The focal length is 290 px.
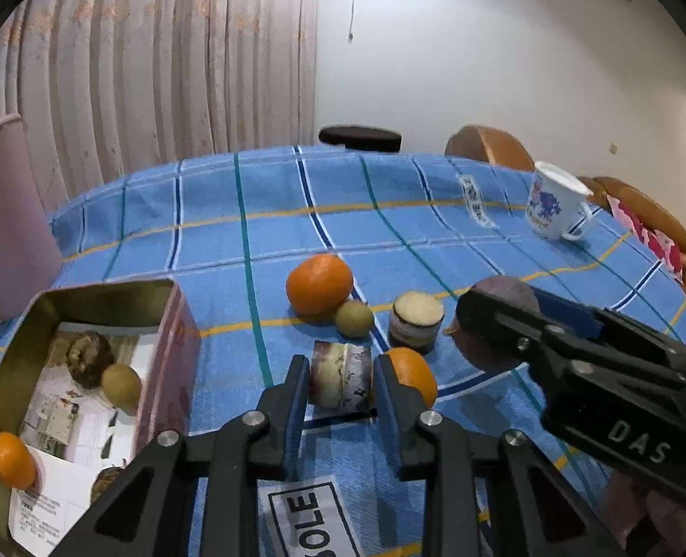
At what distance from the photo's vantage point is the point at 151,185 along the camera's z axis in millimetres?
284

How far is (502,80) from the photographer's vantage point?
1717mm

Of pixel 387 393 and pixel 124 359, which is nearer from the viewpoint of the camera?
pixel 387 393

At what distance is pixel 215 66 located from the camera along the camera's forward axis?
0.998 metres

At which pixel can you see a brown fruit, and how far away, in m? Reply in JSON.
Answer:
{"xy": [122, 386], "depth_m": 0.114}

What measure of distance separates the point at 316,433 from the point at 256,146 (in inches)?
73.46

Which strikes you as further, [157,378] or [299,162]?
[299,162]

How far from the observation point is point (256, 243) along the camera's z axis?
0.886 feet

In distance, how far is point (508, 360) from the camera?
11.2cm

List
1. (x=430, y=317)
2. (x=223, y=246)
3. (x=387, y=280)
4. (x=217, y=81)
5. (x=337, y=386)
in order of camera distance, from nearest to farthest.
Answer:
(x=337, y=386) → (x=430, y=317) → (x=387, y=280) → (x=223, y=246) → (x=217, y=81)

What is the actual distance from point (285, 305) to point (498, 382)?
0.522 feet

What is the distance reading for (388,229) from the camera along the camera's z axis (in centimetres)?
30.7

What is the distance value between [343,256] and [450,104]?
2.463m

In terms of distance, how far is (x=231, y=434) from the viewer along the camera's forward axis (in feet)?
0.219

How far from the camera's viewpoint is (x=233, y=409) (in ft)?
0.451

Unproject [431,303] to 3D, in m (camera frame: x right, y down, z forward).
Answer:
(0.056, 0.016, 0.175)

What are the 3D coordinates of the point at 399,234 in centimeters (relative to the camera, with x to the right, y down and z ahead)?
(6.0, -4.7, 30.1)

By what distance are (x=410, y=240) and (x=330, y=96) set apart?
2.443 metres

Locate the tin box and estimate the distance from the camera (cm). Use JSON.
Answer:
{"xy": [102, 290], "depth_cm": 14.6}
